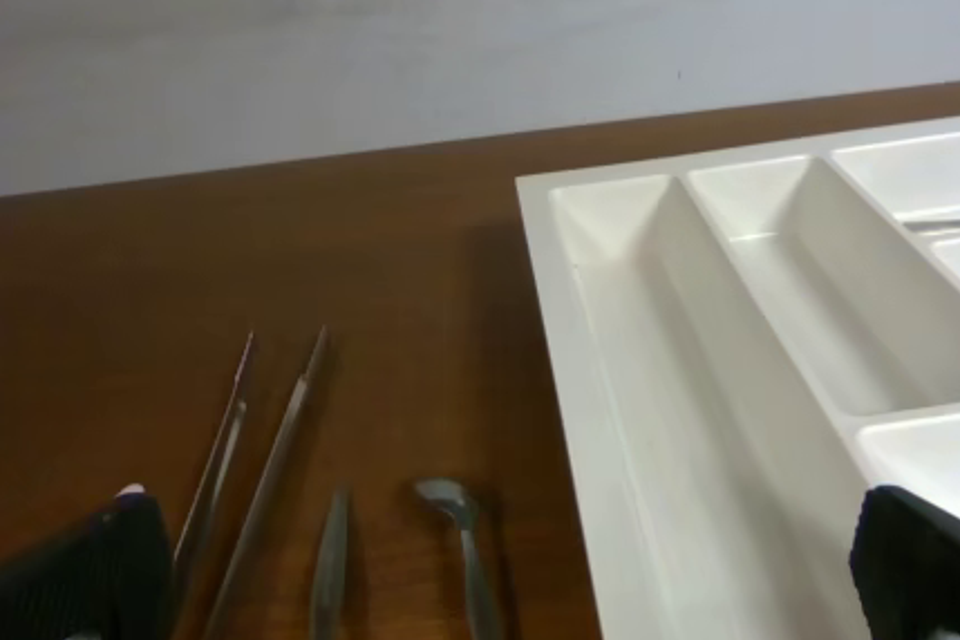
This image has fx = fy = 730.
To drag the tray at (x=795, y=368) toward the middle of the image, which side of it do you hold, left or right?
left
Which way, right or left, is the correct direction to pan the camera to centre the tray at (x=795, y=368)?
right
